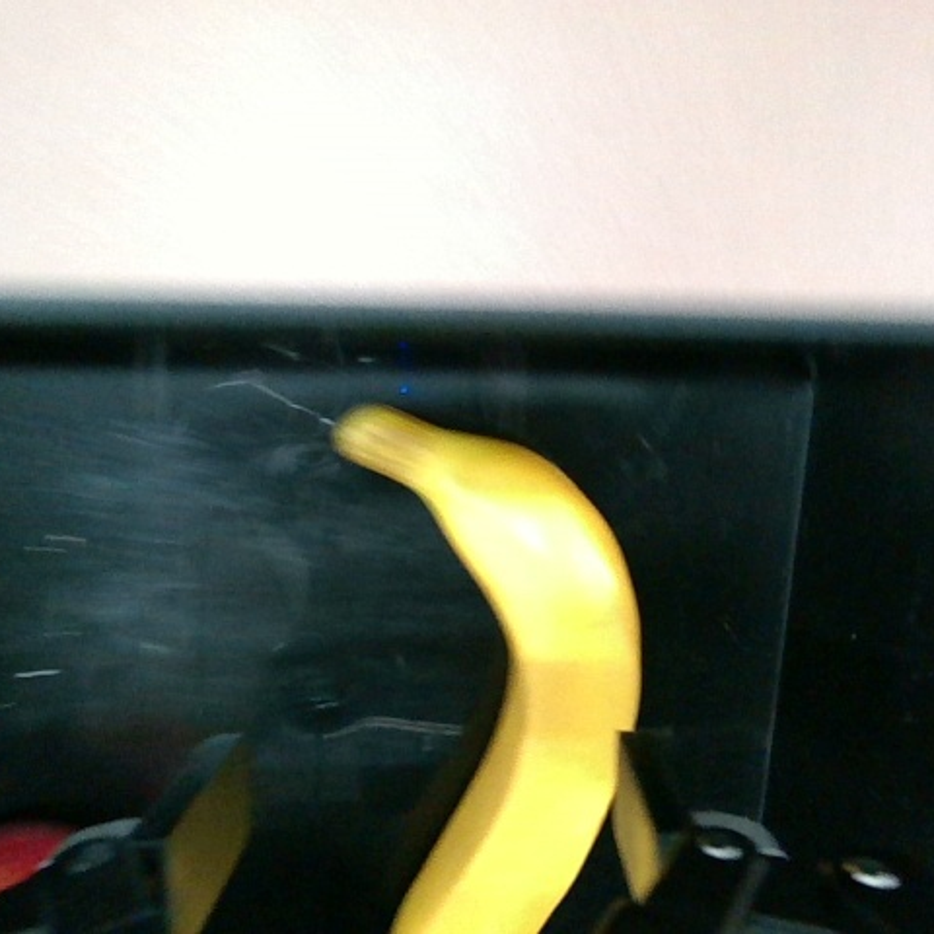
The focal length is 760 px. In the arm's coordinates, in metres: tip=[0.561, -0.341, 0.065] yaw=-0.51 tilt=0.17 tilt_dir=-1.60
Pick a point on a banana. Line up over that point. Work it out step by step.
Banana: at (528, 536)
Going straight down, the gripper lands at: (429, 623)
Error right in the picture ≈ 0.027 m
Error up in the picture ≈ 0.037 m
Picture right, in the arm's axes = (cos(yaw), sin(yaw)) = (cos(-0.51), sin(-0.51)) = (0.873, -0.488)
Picture up, in the arm's axes = (-sin(yaw), cos(yaw)) = (0.488, 0.873)
Move = error right × picture right + error up × picture up = 0.027 × (0.873, -0.488) + 0.037 × (0.488, 0.873) = (0.042, 0.019) m
New position = tip + move = (0.561, -0.341) + (0.042, 0.019) = (0.603, -0.322) m
Distance to move = √(0.042² + 0.019²) = 0.046 m
Lined up before the move (within 0.02 m)? 0.046 ≥ 0.02, so no
